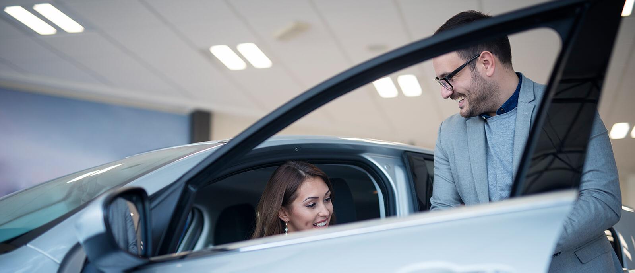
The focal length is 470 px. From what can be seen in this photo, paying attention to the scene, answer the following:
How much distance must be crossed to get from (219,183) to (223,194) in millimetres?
229

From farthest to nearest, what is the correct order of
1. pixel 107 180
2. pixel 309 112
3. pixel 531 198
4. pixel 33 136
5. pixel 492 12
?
pixel 33 136 > pixel 492 12 > pixel 107 180 > pixel 309 112 > pixel 531 198

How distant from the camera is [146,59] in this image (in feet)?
20.4

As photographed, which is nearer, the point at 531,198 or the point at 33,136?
the point at 531,198

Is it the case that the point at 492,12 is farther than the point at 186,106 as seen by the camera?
No

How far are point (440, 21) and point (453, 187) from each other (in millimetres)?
3399

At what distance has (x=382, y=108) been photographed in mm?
8195

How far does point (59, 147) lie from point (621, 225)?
7.14 m

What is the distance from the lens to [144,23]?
504 centimetres

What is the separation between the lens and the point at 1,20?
5184mm

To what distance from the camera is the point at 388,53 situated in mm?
808

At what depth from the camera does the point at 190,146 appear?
5.40ft

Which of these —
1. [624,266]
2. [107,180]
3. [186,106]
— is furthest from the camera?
[186,106]

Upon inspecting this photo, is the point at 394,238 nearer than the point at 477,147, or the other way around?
the point at 394,238

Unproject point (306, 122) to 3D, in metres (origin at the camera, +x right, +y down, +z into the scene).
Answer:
(-0.22, -0.29, 9.62)

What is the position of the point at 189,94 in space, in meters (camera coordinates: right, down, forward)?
(-2.12, -0.70, 7.82)

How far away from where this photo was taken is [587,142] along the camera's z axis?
2.53ft

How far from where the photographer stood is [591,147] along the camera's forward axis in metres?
1.16

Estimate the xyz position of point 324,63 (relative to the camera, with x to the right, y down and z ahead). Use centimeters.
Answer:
(8, -94, 604)

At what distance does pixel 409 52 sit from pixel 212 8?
4.14m

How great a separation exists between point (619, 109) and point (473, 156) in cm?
729

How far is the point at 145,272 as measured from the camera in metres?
0.83

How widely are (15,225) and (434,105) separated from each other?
7.41 m
